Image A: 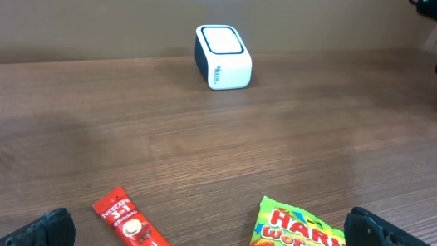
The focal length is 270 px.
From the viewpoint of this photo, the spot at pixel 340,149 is 0.41 m away.
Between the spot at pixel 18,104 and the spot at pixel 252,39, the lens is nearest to the spot at pixel 18,104.
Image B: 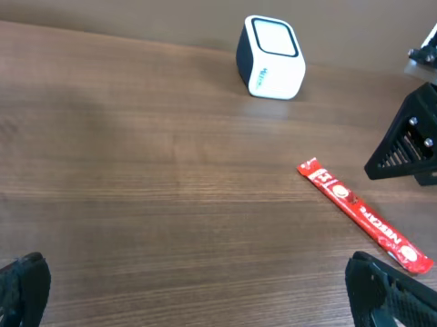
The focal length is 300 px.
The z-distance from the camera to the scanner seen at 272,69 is 0.45 m.
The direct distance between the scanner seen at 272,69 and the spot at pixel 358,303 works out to 0.40 m.
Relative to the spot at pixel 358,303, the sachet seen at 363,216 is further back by 0.22 m.
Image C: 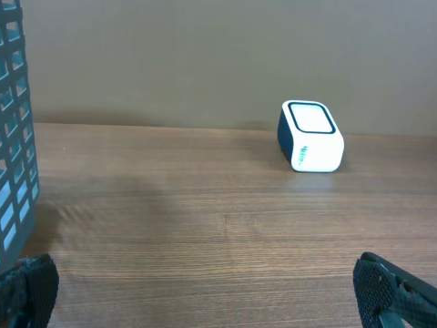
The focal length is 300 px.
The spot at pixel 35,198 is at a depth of 0.31 m.
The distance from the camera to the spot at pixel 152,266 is 0.31 m.
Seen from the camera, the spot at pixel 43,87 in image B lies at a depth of 0.36 m.
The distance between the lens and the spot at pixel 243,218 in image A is 0.29 m.
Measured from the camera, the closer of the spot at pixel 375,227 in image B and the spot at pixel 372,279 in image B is the spot at pixel 372,279 in image B.
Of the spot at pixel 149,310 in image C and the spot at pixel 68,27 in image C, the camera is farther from the spot at pixel 68,27 in image C.
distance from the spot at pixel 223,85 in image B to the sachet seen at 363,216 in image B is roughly 0.28 m
